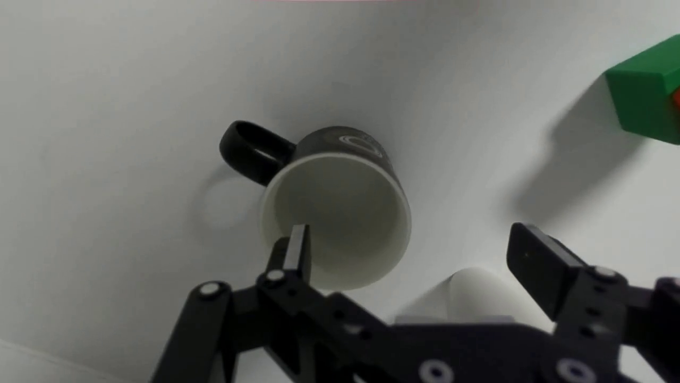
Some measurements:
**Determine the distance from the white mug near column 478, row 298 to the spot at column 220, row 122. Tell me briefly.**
About 239 mm, straight-line.

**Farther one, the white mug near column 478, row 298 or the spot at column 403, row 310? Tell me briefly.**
Looks like the spot at column 403, row 310.

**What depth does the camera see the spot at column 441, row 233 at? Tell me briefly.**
It's roughly 308 mm from the lens.

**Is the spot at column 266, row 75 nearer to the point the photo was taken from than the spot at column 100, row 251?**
Yes.

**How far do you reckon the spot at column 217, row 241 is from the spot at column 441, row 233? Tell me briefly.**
Looks like 194 mm.

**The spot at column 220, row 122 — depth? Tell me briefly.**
282 mm or so.

